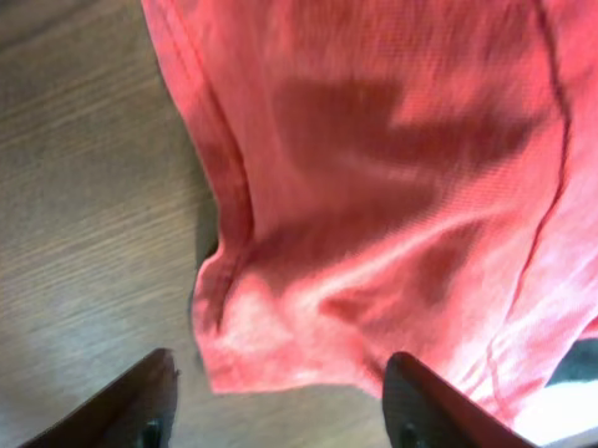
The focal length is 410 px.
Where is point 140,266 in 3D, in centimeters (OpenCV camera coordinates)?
(-6.6, 1.8, 16.4)

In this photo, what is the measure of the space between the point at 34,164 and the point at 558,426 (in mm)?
301

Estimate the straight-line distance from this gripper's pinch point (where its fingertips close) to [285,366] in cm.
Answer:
9.4

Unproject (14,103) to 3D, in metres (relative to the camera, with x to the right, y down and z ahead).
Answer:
(-0.098, -0.041, 0.133)

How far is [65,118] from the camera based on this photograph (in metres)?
0.137

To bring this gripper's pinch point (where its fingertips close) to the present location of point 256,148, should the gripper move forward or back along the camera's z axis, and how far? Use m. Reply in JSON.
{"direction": "forward", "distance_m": 0.048}

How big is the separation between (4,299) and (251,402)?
12.2cm

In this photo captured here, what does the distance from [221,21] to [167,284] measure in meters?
0.104

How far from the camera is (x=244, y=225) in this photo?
16.1 centimetres

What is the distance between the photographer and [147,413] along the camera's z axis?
0.075m

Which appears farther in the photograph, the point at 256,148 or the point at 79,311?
the point at 79,311

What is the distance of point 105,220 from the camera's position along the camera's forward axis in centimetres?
15.4

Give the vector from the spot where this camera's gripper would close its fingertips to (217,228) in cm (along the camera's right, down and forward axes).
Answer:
(-2.8, -3.3, 6.7)

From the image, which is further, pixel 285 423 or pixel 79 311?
pixel 285 423

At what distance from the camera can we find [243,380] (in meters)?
0.191

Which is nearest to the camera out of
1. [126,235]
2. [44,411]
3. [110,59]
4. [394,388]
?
[394,388]

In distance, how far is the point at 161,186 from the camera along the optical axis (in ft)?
0.497

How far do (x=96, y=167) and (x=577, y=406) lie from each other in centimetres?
27.9

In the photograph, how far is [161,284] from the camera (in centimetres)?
16.8

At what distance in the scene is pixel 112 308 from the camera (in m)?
0.170

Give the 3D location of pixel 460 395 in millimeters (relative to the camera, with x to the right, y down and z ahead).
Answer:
(28, 30, 71)

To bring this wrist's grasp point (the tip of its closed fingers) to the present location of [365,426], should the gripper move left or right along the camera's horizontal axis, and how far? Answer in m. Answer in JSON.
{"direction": "right", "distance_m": 0.041}

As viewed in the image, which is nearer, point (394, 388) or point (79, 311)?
point (394, 388)

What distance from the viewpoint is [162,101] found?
0.139 meters

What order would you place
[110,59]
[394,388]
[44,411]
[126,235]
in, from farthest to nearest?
[44,411], [126,235], [110,59], [394,388]

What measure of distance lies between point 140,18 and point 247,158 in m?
0.058
